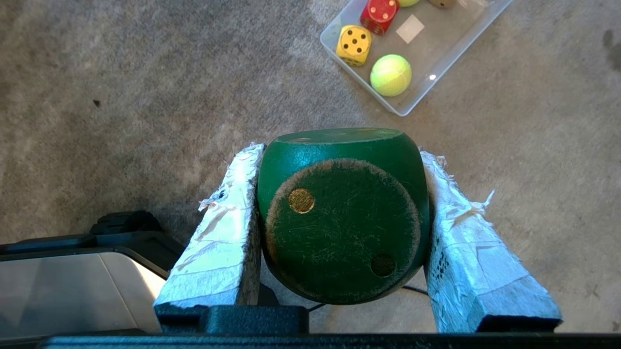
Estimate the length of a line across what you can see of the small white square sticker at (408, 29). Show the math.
True size ≈ 4.1 cm
Edge pixels: (401, 37), (418, 20)
Apparent size = √((418 − 401)² + (37 − 20)²) = 24 px
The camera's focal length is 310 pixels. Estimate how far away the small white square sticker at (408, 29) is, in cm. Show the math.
Distance = focal length × true size / apparent size = 310 × 4.1 / 24 = 53.0 cm
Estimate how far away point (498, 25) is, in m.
0.527
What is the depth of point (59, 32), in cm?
54.8
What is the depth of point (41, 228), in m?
0.590
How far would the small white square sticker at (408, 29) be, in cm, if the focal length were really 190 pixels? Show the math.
Distance = focal length × true size / apparent size = 190 × 4.1 / 24 = 32.5 cm
